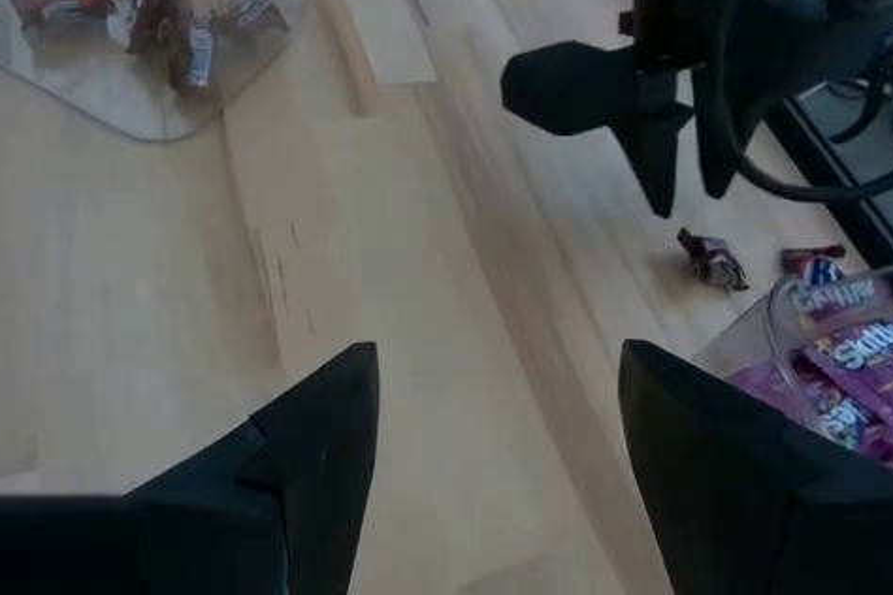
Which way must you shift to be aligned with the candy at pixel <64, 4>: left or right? left
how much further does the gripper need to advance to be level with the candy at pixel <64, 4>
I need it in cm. 24 centimeters
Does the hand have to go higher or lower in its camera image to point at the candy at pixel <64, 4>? up
